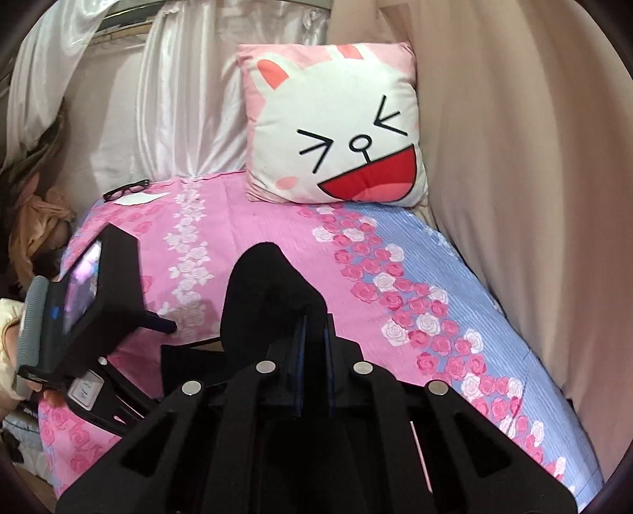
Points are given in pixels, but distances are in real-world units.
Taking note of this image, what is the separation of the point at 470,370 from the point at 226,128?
0.632 metres

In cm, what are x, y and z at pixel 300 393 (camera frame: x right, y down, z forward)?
(-0.5, 4.3, 6.9)

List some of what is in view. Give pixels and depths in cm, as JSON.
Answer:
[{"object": "rabbit cushion", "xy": [336, 131], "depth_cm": 38.4}, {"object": "satin curtain", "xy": [166, 99], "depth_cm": 38.6}]

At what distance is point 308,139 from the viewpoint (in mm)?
394

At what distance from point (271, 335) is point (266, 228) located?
304 mm

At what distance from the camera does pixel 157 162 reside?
48.0 cm

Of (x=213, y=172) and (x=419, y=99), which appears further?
(x=213, y=172)

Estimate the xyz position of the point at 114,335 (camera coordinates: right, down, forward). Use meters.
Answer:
(-0.122, 0.047, 0.106)

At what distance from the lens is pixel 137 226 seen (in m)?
0.368

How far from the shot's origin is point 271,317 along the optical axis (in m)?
0.130

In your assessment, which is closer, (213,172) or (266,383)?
(266,383)

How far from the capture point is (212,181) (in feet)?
1.671

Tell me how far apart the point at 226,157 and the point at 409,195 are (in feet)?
1.414

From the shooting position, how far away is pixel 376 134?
1.272ft

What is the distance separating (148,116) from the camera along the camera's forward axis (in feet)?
1.300

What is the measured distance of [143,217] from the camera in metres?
0.388

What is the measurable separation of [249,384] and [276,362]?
0.058 feet

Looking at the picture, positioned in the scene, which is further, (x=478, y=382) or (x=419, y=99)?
(x=419, y=99)
